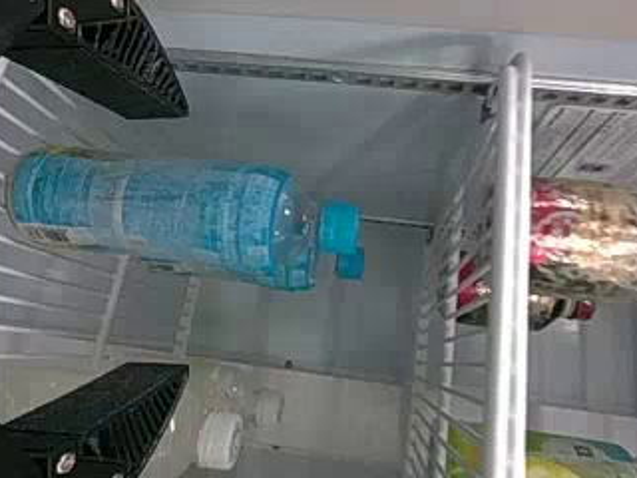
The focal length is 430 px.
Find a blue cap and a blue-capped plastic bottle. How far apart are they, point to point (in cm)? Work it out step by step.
Blue cap: pixel (341, 214), depth ≈ 25.2 cm
Blue-capped plastic bottle: pixel (217, 216), depth ≈ 24.0 cm
Difference in the image plane ≈ 6.8 cm
Depth difference = 25.2 - 24.0 = 1.2 cm
Straight-line distance = √(difference in the image plane² + depth difference²) = √(6.8² + 1.2²) = 6.9 cm
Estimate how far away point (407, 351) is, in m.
0.523
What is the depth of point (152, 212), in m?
0.245
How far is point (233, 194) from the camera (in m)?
0.240
